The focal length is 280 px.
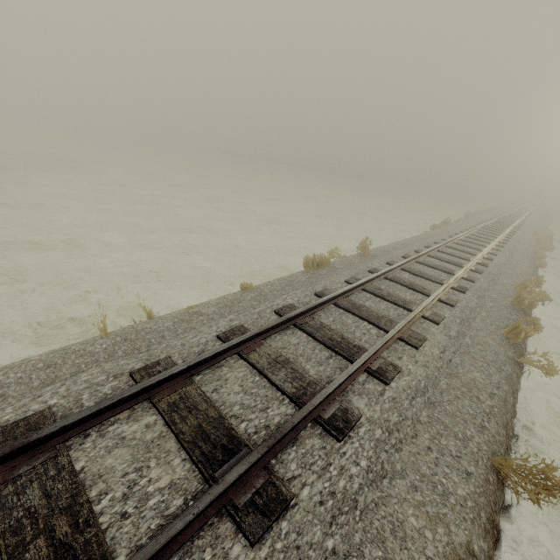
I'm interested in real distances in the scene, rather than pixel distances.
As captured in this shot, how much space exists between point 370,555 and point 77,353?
4434 millimetres

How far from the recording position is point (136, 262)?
9773mm

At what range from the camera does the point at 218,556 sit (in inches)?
90.3

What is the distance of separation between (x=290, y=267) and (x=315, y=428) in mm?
8413

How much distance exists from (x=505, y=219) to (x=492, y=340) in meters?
29.0

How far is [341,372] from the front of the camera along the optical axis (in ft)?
14.7

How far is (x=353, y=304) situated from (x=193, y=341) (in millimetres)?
3714

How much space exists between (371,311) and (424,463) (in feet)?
10.8

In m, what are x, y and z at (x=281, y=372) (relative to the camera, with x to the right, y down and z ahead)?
(0.02, 1.38, 4.19)

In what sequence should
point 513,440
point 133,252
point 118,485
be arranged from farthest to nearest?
point 133,252 > point 513,440 > point 118,485

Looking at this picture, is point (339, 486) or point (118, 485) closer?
point (118, 485)

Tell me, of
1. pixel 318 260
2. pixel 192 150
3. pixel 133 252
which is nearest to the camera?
pixel 318 260

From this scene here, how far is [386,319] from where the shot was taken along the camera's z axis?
6.10m

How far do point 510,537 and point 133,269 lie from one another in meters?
10.4

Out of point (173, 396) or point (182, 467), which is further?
point (173, 396)

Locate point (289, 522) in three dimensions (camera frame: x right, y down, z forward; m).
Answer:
(0.08, 2.23, 2.57)

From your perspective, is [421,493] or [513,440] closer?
[421,493]

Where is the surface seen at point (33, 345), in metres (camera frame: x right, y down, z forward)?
(-4.94, 1.31, 5.62)

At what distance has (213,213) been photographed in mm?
17516

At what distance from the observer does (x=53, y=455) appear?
2.71m

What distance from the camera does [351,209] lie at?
27125mm
